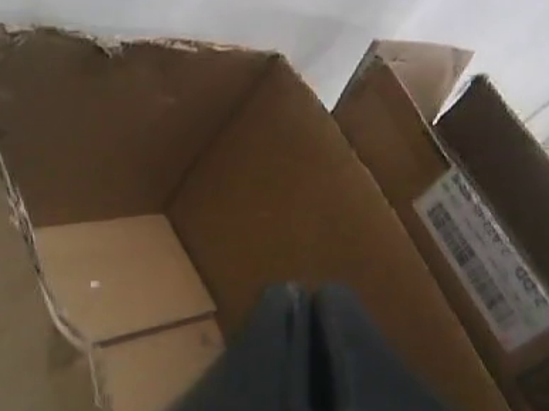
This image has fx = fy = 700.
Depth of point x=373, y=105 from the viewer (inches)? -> It's 16.1 in away.
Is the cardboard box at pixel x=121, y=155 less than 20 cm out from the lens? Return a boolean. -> False
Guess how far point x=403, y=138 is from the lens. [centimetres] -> Roughly 39.5 cm.
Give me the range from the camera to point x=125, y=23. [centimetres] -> Roughly 43.1 cm from the viewpoint.
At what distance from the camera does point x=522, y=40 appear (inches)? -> 27.6 in, roughly.
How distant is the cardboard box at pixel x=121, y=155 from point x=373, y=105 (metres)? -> My estimate is 0.174 m.
